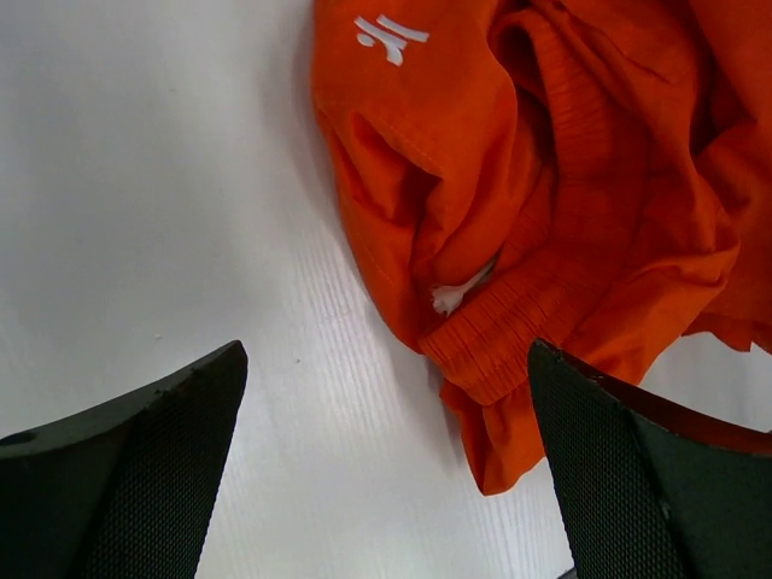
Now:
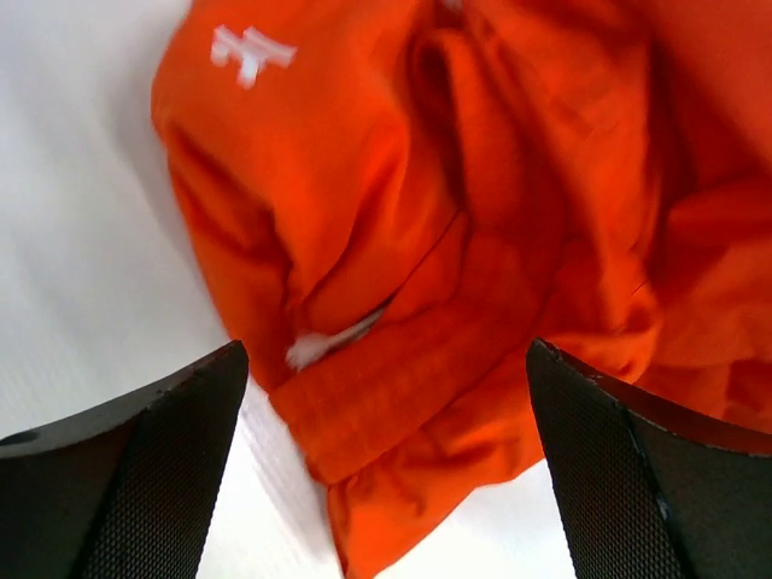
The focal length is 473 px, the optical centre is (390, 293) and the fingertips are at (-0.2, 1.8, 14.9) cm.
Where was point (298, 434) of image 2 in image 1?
[456, 367]
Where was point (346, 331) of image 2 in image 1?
[471, 280]
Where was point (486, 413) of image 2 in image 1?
[611, 330]
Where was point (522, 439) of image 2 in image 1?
[645, 348]
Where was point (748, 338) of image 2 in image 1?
out of view
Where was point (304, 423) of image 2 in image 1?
[462, 358]
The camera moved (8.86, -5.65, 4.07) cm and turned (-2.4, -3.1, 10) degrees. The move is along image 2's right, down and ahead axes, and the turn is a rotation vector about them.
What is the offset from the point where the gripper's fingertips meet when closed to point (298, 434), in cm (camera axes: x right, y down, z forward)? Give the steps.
In image 1: (456, 367)
Lens distortion: small
Corrected for the turn = (456, 367) rotated by (2.4, 3.1, -10) degrees = (492, 333)
Disparity in x = 492 - 298 = 194 px
Pixels from centre = 492 - 390 = 102 px
Depth = (focal length × move right - pixels from centre × move ahead) / disparity = (473 × 8.86 - 102 × 4.07) / 194 = (4190.78 - 415.14) / 194 = 3775.64 / 194 = 19.5 cm
Right of the camera = (x - centre x) × depth / focal length = (298 - 390) × 19.5 / 473 = -3.8 cm
Down from the camera = (y - centre y) × depth / focal length = (434 - 293) × 19.5 / 473 = 5.8 cm
From the fingertips = (right, down, depth) - fingertips = (-3.8, 5.8, 19.5) - (-0.2, 1.8, 14.9) = (-3.6, 4.0, 4.6) cm
Between the fingers? no
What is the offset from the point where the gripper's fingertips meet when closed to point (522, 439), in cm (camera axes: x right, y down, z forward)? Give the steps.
In image 1: (645, 348)
Lens distortion: small
Corrected for the turn = (645, 348) rotated by (2.4, 3.1, -10) degrees = (683, 281)
Disparity in x = 683 - 522 = 161 px
Pixels from centre = 683 - 390 = 293 px
Depth = (focal length × move right - pixels from centre × move ahead) / disparity = (473 × 8.86 - 293 × 4.07) / 161 = (4190.78 - 1192.51) / 161 = 2998.27 / 161 = 18.6 cm
Right of the camera = (x - centre x) × depth / focal length = (522 - 390) × 18.6 / 473 = 5.2 cm
Down from the camera = (y - centre y) × depth / focal length = (439 - 293) × 18.6 / 473 = 5.7 cm
From the fingertips = (right, down, depth) - fingertips = (5.2, 5.7, 18.6) - (-0.2, 1.8, 14.9) = (5.4, 3.9, 3.7) cm
Between the fingers? no
